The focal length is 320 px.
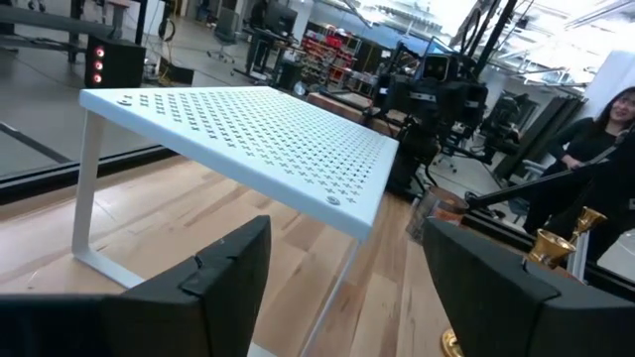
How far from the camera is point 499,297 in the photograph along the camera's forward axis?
0.070m

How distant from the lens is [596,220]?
512mm

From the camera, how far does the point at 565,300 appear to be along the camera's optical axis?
0.057 metres

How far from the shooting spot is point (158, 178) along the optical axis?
0.448m

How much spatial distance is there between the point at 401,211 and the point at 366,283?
25.3 centimetres

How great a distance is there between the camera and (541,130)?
2.962 m

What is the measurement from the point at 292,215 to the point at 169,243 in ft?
0.590

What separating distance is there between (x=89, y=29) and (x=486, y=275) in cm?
394.8

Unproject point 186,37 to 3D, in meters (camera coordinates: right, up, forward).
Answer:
(-1.667, 1.801, 3.985)

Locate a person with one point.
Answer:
(605,118)

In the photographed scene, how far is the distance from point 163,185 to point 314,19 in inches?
156.83

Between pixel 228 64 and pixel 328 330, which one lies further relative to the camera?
pixel 228 64

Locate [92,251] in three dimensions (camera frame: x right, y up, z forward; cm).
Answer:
(-21.3, -6.6, 29.8)

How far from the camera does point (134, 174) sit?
1.441 feet

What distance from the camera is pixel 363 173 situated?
0.901ft

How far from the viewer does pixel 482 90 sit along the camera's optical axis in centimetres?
52.0

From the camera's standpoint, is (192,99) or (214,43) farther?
(214,43)

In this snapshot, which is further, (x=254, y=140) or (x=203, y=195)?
(x=203, y=195)
